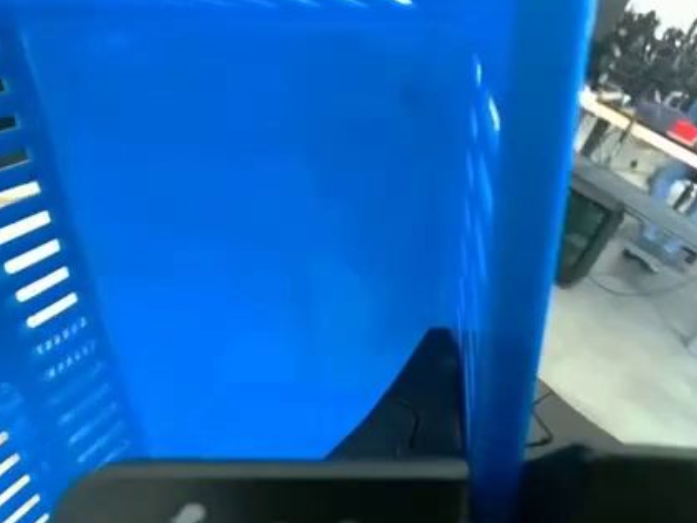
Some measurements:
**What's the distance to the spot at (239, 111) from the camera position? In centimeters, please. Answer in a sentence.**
The distance from the camera to the spot at (239, 111) is 17.1 centimetres.

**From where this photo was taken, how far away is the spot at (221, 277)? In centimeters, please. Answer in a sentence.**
The range from the camera to the spot at (221, 277) is 19.9 centimetres.

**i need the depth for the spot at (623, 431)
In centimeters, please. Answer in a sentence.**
The z-distance from the camera to the spot at (623, 431) is 194.1 centimetres.

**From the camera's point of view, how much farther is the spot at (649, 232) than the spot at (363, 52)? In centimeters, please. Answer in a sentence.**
Compared with the spot at (363, 52), the spot at (649, 232) is farther from the lens by 262.7 centimetres.

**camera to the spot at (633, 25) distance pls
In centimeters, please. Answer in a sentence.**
From the viewpoint of this photo, the spot at (633, 25) is 311.5 centimetres away.

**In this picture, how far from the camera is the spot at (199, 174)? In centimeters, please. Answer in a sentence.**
The spot at (199, 174) appears at a camera distance of 18.4 centimetres.

